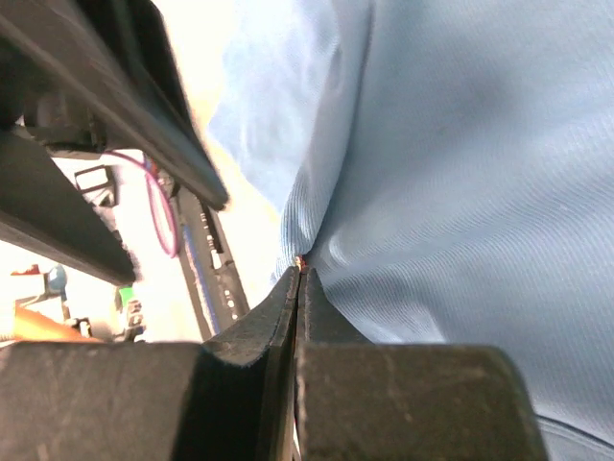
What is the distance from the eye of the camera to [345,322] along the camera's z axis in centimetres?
9.1

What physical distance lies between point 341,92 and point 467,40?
0.190 feet

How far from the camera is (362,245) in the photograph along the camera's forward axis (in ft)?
0.59

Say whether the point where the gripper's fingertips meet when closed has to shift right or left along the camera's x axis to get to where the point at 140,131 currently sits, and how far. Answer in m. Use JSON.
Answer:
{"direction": "left", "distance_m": 0.043}

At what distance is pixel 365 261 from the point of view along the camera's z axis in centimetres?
17.7

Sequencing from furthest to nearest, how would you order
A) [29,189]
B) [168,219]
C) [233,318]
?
[168,219], [233,318], [29,189]

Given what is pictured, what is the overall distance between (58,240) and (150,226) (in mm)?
534

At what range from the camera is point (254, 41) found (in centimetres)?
25.5

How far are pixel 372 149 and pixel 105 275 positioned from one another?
12.1 cm

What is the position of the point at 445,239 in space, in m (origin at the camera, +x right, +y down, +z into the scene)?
(0.052, 0.004, 0.148)

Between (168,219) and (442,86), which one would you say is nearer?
(442,86)

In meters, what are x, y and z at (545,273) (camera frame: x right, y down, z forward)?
(0.075, 0.015, 0.122)

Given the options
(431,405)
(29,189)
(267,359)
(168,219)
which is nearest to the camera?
(431,405)

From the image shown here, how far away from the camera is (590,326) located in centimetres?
11.3

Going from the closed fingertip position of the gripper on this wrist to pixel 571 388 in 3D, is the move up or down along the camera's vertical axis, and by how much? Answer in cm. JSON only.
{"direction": "down", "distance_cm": 3.2}

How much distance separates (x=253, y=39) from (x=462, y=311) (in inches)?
8.64

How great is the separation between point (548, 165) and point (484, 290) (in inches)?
1.90

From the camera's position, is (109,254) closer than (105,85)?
No

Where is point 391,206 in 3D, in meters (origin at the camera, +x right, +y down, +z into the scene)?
(0.035, -0.010, 0.169)

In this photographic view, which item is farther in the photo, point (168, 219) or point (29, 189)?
point (168, 219)

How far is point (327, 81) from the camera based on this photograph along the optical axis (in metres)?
0.19

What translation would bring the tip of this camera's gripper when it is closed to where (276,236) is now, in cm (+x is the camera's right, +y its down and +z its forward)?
(-2.2, -1.2, 12.9)

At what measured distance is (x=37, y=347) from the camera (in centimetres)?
3.4

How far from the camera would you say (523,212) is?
0.13 meters

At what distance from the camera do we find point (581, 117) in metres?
0.11

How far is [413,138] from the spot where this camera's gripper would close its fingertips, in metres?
0.07

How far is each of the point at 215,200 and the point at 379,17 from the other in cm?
10.9
